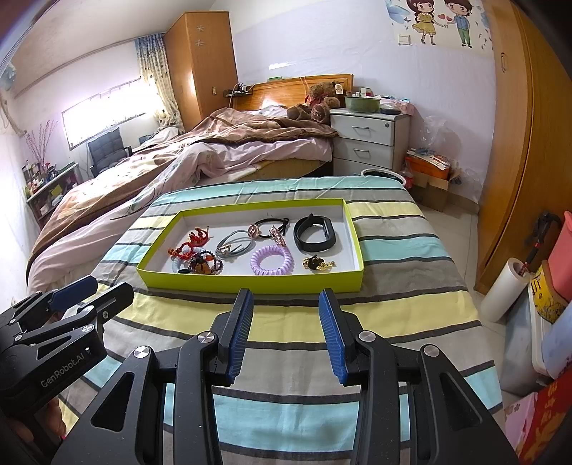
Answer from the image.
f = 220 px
Prompt: does the camera sit more than 50 cm from the black wristband at (315, 233)
(Y/N)
Response: N

Prompt: Estimate how far from the lens the small gold-and-black clip at (318, 264) is. (in centimeters)
Response: about 24.8 cm

Prompt: Estimate the extra distance from the camera to the red ornament at (191, 241) compared with the lime-green shallow box at (250, 283). (in centimeters)
Response: about 9.4 cm

